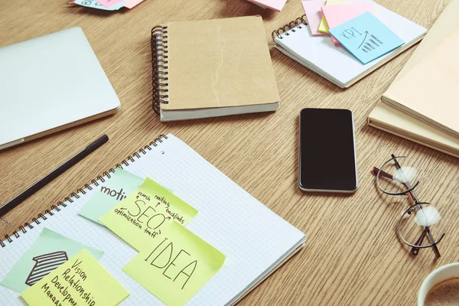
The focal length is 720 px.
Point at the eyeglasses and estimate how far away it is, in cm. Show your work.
Position in the image: (418, 214)
Opposite edges: (389, 159), (438, 256)
Size in the image = √((438 − 389)² + (256 − 159)²) = 109 px
Actual size ≈ 12.5 cm
Distance = focal length × actual size ÷ size in the image = 720 × 12.5 ÷ 109 = 82.6 cm
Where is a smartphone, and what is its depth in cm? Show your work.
Position in the image: (327, 151)
Opposite edges: (324, 109), (330, 191)
Size in the image = √((330 − 324)² + (191 − 109)²) = 82 px
Actual size ≈ 10.1 cm
Distance = focal length × actual size ÷ size in the image = 720 × 10.1 ÷ 82 = 88.7 cm
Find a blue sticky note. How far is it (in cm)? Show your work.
Position in the image: (366, 37)
Opposite edges: (328, 30), (402, 44)
Size in the image = √((402 − 328)² + (44 − 30)²) = 75 px
Actual size ≈ 10.3 cm
Distance = focal length × actual size ÷ size in the image = 720 × 10.3 ÷ 75 = 98.9 cm
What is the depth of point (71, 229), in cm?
82.5
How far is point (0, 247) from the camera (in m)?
0.814
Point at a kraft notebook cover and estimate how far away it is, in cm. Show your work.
Position in the image: (211, 68)
Opposite edges: (153, 69), (272, 68)
Size in the image = √((272 − 153)² + (69 − 68)²) = 119 px
Actual size ≈ 15.9 cm
Distance = focal length × actual size ÷ size in the image = 720 × 15.9 ÷ 119 = 96.2 cm
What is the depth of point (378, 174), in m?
0.863
